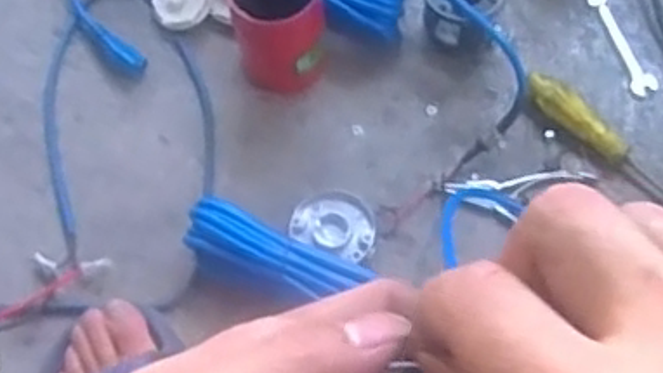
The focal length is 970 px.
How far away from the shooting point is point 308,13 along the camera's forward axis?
2.660 feet

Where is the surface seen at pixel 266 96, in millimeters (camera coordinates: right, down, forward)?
(-58, -81, 870)

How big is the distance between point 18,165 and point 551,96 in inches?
18.57

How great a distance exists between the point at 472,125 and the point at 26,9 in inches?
17.08

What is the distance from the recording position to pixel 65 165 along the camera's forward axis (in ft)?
2.83

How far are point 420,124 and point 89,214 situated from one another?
298 mm

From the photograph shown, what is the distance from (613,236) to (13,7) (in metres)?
0.83

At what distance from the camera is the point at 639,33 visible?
89.5 centimetres

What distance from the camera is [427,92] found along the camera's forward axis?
870mm

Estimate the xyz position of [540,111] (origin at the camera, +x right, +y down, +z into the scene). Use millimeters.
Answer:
(186, -66, 848)

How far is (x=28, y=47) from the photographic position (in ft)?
2.97

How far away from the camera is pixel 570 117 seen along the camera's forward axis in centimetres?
83.8

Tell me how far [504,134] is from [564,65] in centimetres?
10.4

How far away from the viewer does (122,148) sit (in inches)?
34.17

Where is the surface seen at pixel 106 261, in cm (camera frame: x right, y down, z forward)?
(-18.7, 6.2, 82.4)

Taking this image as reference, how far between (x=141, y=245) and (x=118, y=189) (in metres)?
0.06

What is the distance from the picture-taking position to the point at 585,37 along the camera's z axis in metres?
0.89

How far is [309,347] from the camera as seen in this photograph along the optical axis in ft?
0.75
